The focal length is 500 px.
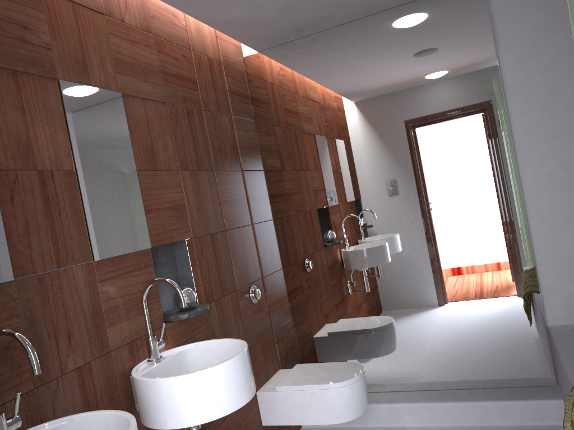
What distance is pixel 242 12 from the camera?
8.10ft

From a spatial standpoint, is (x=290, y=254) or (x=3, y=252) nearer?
(x=3, y=252)

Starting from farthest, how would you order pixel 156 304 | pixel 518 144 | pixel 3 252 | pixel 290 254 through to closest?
pixel 290 254 > pixel 518 144 > pixel 156 304 > pixel 3 252

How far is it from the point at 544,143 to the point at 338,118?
43.7 inches

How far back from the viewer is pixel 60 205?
5.32 feet

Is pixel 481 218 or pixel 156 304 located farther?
pixel 481 218

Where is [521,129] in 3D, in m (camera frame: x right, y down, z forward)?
(1.23, -0.45, 2.62)

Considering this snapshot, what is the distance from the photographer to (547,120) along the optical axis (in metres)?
2.57

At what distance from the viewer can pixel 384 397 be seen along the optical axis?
2921 millimetres

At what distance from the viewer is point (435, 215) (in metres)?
2.79

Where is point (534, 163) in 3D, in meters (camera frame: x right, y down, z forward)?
(1.30, -0.27, 2.61)

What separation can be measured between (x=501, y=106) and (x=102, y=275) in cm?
214

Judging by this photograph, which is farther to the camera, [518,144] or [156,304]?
[518,144]

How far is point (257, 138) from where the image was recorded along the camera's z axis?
10.3 feet

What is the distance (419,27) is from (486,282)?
1.45 m

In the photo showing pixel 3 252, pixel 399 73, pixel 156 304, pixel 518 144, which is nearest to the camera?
pixel 3 252

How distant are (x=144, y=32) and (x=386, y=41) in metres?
1.34

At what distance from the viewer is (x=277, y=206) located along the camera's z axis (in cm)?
314

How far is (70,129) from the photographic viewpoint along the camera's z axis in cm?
171

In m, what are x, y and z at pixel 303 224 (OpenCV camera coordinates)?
(0.10, 0.06, 3.08)

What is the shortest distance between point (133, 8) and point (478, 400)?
8.49ft

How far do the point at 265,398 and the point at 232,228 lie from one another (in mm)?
904

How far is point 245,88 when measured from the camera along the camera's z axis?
10.2ft
